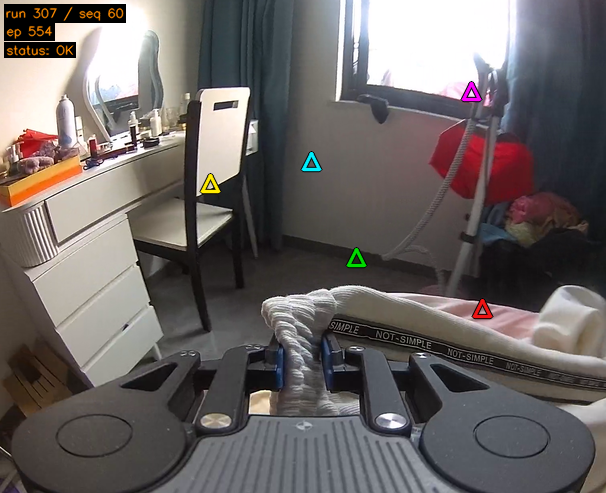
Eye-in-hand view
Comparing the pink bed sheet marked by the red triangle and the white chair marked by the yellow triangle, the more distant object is the white chair.
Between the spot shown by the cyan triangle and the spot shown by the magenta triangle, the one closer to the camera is the spot shown by the magenta triangle.
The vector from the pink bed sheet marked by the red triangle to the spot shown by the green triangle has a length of 1280 mm.
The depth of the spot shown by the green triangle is 1675 mm.
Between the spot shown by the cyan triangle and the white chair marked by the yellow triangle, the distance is 703 mm.
